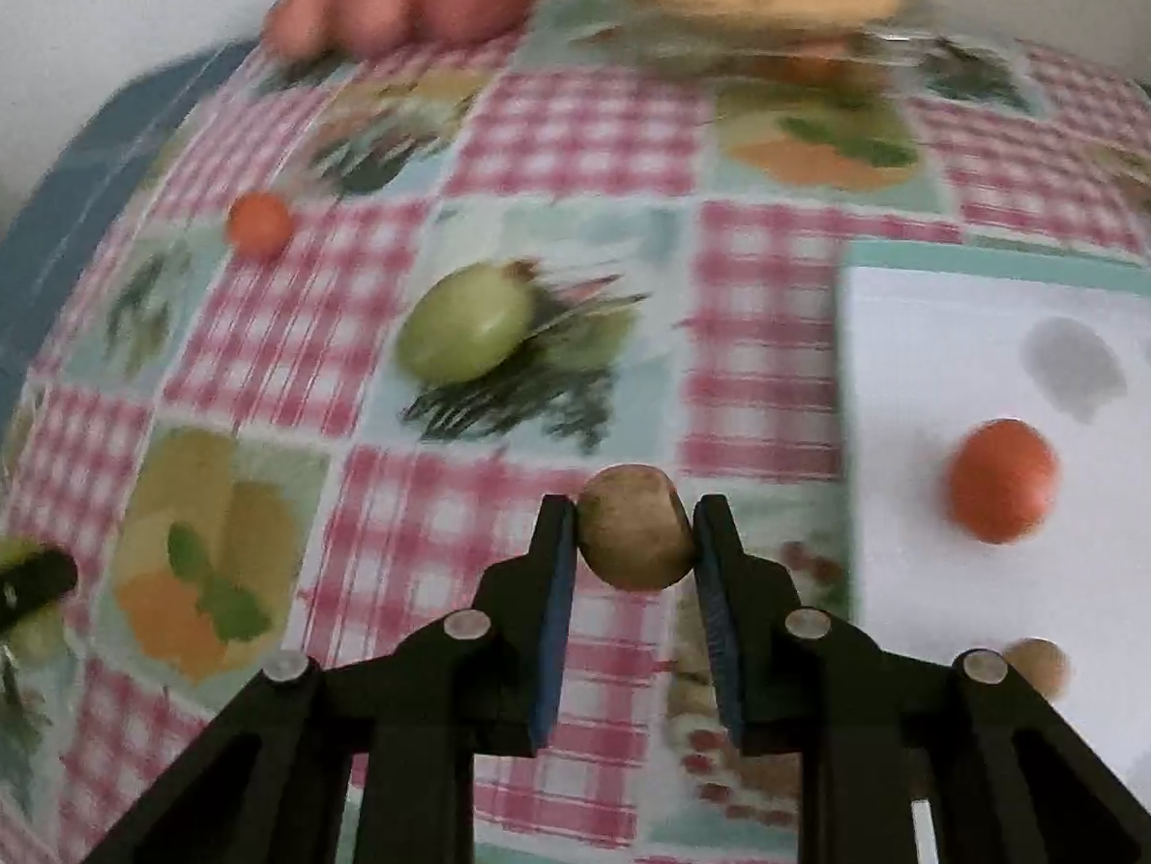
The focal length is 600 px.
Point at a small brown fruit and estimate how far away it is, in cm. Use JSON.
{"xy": [635, 537], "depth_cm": 10.6}
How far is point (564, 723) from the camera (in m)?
0.155
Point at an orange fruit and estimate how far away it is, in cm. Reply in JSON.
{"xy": [260, 223], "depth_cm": 24.7}
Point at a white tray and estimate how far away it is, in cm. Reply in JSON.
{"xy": [1114, 567], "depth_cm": 15.5}
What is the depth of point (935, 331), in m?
0.211
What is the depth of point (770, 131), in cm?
28.0
